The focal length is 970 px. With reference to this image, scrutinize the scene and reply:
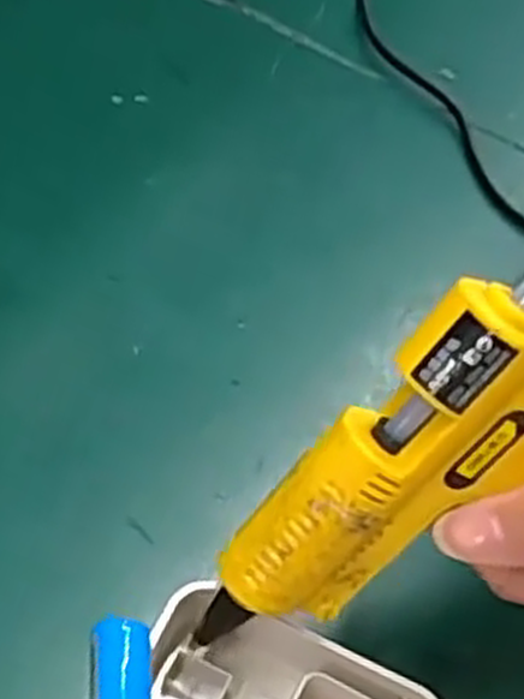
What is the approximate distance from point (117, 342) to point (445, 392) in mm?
195

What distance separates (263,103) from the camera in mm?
514

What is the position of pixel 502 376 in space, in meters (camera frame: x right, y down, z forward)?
(0.059, 0.008, 0.254)

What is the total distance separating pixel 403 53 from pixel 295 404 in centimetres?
21.6

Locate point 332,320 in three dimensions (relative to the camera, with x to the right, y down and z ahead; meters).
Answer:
(0.029, -0.011, 0.437)

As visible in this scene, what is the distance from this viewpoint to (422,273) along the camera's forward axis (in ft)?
1.492

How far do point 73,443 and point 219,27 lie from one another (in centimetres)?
26.2

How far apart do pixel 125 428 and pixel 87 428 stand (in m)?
0.016

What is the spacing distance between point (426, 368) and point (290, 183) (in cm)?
24.1

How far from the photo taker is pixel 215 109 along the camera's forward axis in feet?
1.669

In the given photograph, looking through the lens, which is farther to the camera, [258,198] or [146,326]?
[258,198]

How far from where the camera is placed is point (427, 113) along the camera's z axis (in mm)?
518

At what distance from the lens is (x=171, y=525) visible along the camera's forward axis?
1.223 feet

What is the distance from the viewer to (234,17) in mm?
545

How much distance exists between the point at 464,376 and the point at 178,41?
1.106 feet

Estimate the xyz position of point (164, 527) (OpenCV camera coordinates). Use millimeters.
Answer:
(-38, 70, 372)

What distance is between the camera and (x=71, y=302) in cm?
42.2

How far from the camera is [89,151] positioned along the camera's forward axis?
1.568ft

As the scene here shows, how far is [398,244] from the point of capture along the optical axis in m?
0.465
